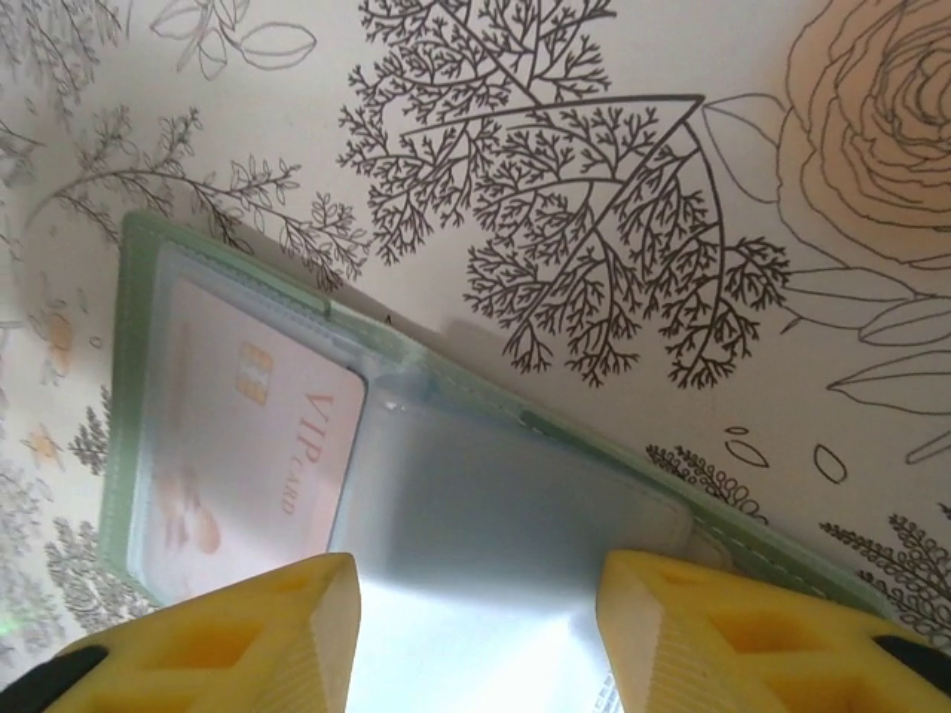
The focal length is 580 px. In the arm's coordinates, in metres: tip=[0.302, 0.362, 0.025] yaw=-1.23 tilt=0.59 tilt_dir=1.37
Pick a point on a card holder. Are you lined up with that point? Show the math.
Card holder: pixel (491, 505)
Spot straight below the gripper: (507, 558)
Error right in the image ≈ -0.003 m
Error up in the image ≈ 0.010 m
Image right, in the arm's axes = (cos(yaw), sin(yaw)) = (cos(-1.23), sin(-1.23)) = (0.334, -0.942)
Image up, in the arm's axes = (-sin(yaw), cos(yaw)) = (0.942, 0.334)
Move = error right × image right + error up × image up = -0.003 × (0.334, -0.942) + 0.010 × (0.942, 0.334) = (0.008, 0.006) m
Goal = tip + move = (0.302, 0.362) + (0.008, 0.006) = (0.310, 0.368) m
Distance to move = √(0.008² + 0.006²) = 0.010 m
Lined up (within 0.02 m)? 0.010 < 0.02, so yes
